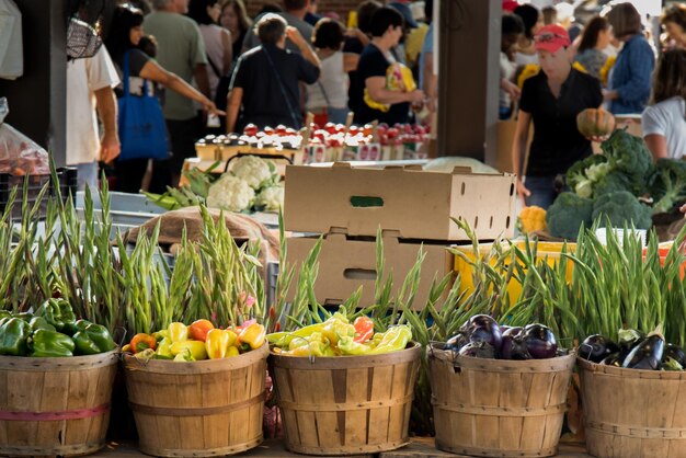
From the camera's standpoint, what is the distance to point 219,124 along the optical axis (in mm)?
13225

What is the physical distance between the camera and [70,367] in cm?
349

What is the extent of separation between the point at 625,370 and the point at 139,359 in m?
0.92

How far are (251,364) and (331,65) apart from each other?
34.6 ft

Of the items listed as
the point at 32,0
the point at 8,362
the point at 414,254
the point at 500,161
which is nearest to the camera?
the point at 8,362

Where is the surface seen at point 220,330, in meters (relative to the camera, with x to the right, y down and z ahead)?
(-0.24, 0.20, 3.61)

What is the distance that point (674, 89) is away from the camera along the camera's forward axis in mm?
9002

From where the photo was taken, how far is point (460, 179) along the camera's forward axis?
5.44 m

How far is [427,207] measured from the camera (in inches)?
214

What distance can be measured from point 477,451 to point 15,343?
920 mm

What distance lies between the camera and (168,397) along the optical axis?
353 cm

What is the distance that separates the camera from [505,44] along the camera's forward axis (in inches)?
547

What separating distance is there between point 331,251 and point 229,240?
1.71 metres

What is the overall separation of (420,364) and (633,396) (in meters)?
0.62

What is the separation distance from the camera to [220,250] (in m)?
3.87

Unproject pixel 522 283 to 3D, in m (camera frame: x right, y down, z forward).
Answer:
(0.40, 0.12, 4.15)

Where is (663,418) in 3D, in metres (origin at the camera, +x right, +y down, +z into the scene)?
(0.61, 0.36, 3.52)

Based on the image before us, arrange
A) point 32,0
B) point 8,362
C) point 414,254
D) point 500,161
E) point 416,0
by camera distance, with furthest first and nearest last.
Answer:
point 416,0
point 500,161
point 32,0
point 414,254
point 8,362

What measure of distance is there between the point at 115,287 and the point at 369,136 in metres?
7.42

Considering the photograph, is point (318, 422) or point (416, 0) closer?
point (318, 422)

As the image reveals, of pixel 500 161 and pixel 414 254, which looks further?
pixel 500 161

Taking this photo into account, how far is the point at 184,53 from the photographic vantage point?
1297 cm

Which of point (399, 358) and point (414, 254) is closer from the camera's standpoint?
point (399, 358)
